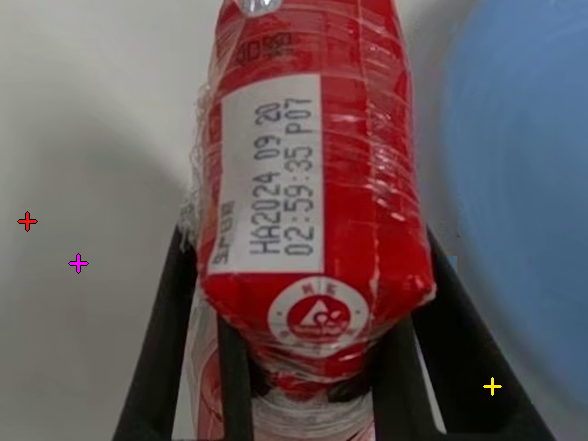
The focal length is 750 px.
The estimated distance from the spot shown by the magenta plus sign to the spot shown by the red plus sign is 20 millimetres.
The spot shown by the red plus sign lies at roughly 207 millimetres from the camera.
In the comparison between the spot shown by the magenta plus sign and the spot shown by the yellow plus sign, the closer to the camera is the spot shown by the yellow plus sign.
